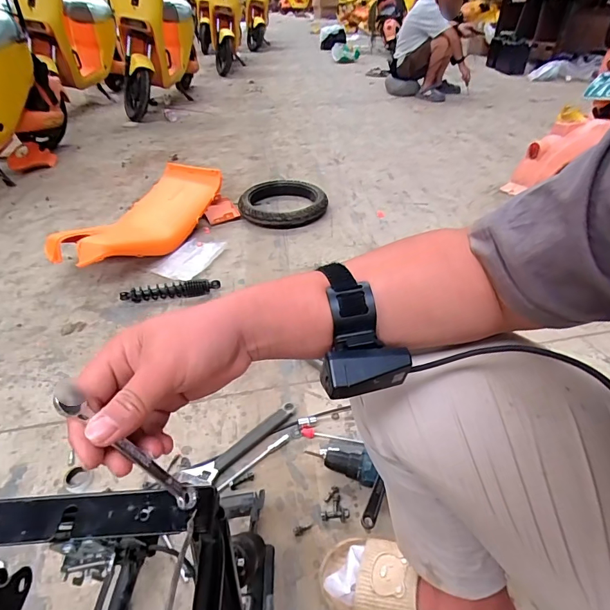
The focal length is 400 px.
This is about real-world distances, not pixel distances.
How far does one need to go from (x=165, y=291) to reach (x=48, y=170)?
1.33 m

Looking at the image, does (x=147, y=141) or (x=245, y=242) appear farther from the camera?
(x=147, y=141)

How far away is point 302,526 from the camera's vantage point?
0.69m

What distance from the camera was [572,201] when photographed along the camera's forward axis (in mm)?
269

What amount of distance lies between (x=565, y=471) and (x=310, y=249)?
114.4 centimetres

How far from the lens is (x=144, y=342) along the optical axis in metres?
0.27

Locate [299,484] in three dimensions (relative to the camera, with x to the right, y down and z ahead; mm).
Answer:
(-10, 341, 755)

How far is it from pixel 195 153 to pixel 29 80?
30.33 inches

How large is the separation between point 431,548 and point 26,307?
1206mm

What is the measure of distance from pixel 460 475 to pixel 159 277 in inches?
43.48

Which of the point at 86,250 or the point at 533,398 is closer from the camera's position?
the point at 533,398

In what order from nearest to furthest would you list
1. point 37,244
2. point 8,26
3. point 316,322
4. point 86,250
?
point 316,322, point 86,250, point 37,244, point 8,26

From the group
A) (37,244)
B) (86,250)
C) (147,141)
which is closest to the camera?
(86,250)

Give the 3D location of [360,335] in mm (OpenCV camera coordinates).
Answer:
(45, 25, 323)

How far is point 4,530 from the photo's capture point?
0.28 meters

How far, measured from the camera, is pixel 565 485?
12.65 inches

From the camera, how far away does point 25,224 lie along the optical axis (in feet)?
5.03

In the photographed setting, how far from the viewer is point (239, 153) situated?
7.268 ft

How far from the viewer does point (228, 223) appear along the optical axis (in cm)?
154.8

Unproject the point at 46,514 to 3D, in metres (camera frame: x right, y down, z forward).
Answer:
(-0.190, 0.153, 0.291)

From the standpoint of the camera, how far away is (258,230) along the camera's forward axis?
149.9cm

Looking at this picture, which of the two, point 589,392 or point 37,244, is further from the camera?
point 37,244

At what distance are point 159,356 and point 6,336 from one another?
106.7 centimetres
